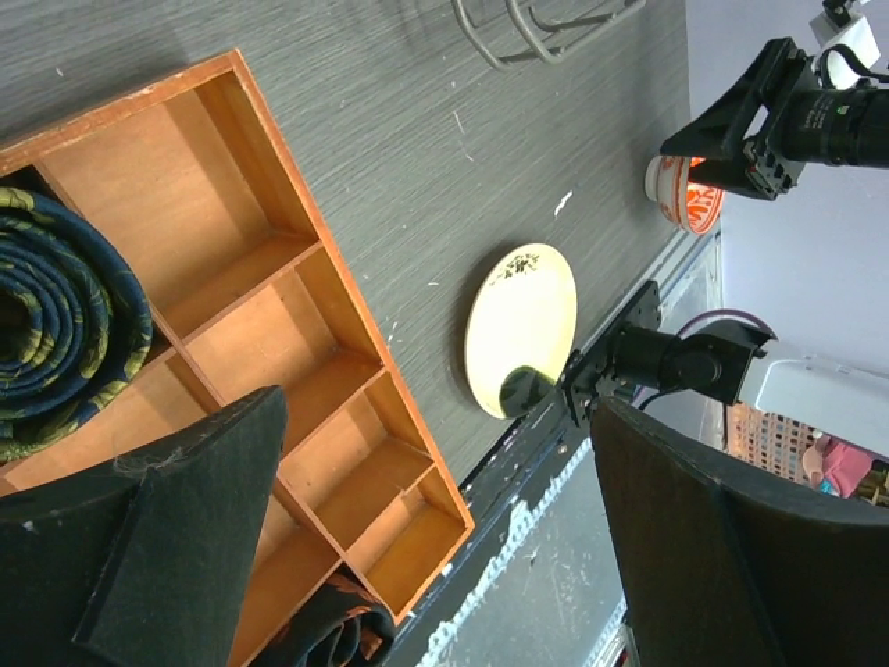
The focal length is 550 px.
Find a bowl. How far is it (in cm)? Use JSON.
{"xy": [692, 211], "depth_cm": 57.2}
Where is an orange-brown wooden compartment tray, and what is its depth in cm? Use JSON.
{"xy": [181, 167], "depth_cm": 25.5}
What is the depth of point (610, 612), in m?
0.787
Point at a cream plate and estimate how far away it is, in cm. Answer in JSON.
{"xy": [522, 318], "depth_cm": 47.7}
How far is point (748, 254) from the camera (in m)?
0.786
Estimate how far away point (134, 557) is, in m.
0.076
